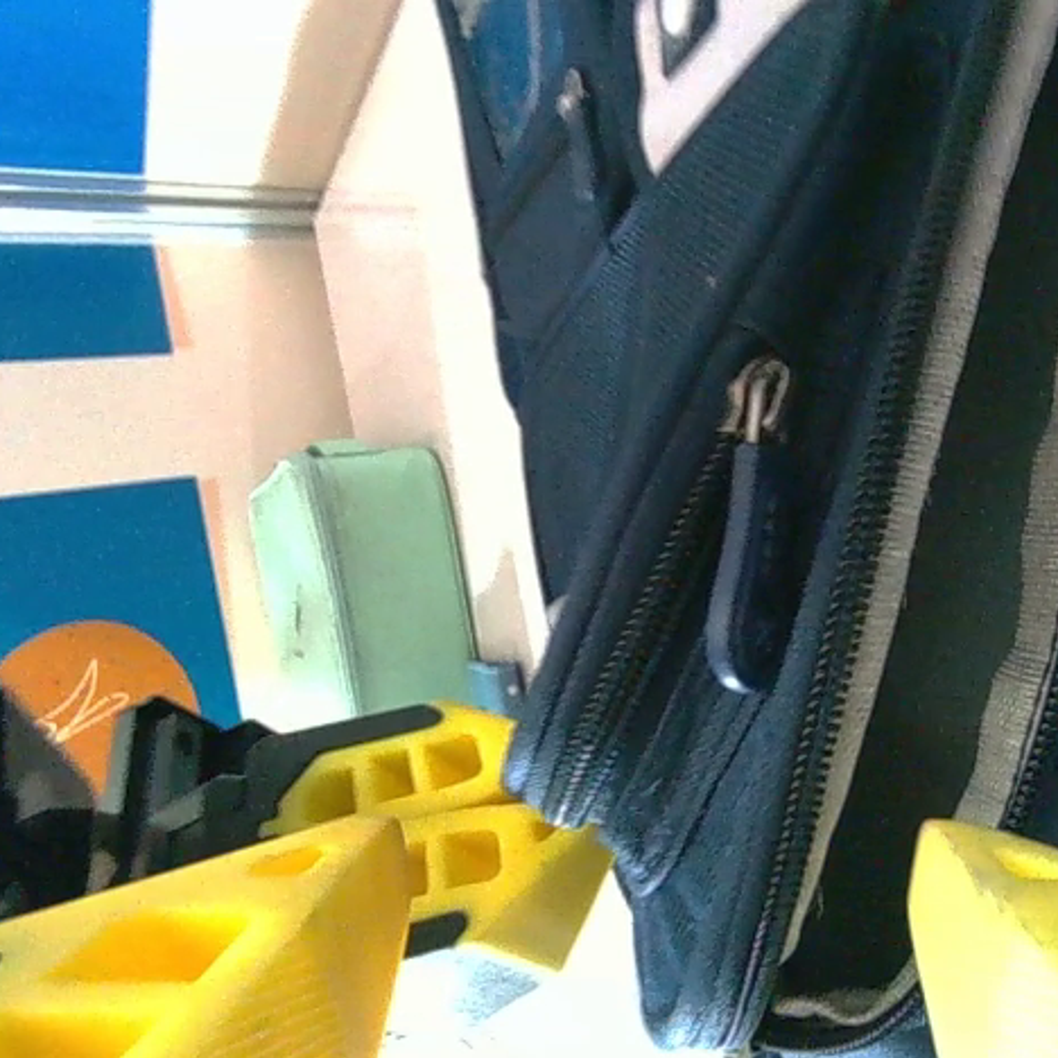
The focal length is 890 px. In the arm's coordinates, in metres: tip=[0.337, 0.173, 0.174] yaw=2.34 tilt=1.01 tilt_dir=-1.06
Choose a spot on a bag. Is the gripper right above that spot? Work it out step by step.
Bag: at (871, 509)
Going straight down, the gripper lands at: (834, 794)
Offset right in the picture ~ -0.008 m, after correcting for the viewing angle (in raw pixels, the point is right of the landing spot)
Offset up in the picture ~ 0.032 m
Picture right, in the arm's axes = (cos(yaw), sin(yaw)) = (cos(2.34), sin(2.34)) = (-0.696, 0.718)
Picture up, in the arm's axes = (-sin(yaw), cos(yaw)) = (-0.718, -0.696)
Move = offset right * picture right + offset up * picture up = -0.008 * (-0.696, 0.718) + 0.032 * (-0.718, -0.696) = (-0.017, -0.028) m
Goal = tip + move = (0.337, 0.173) + (-0.017, -0.028) = (0.320, 0.145) m
Distance to move = sqrt((-0.017)**2 + (-0.028)**2) = 0.033 m
Lined up (within 0.02 m)? 0.033 >= 0.02, so no
